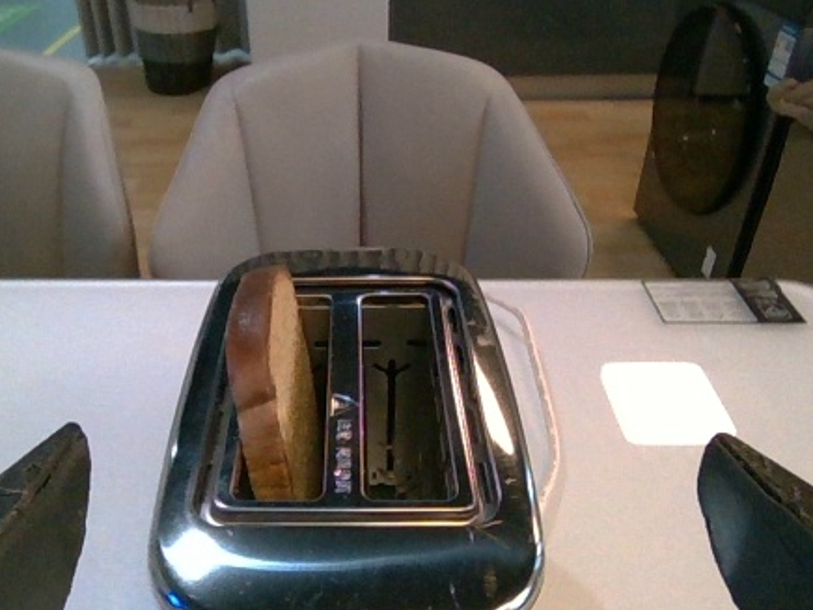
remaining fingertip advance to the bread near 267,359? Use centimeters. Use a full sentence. The axial distance from the jaws to the bread near 267,359 is 18 centimeters.
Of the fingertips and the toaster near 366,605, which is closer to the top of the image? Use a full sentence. The fingertips are closer to the top edge than the toaster near 366,605.
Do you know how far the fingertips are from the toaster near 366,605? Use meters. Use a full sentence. Right now, the toaster near 366,605 is 0.17 meters from the gripper tips.
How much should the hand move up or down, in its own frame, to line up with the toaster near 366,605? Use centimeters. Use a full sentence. For the arm to point straight at the toaster near 366,605, its up/down shift in the end effector's frame is 15 centimeters down.
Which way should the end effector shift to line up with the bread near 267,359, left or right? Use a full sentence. Compared with the jaws, the bread near 267,359 is off to the left.
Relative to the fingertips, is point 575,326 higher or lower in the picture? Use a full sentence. In the picture, point 575,326 appears higher than the fingertips.
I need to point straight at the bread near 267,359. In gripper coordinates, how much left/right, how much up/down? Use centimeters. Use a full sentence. To center the bread near 267,359 on the tool axis, the gripper moves 4 centimeters left and 11 centimeters down.
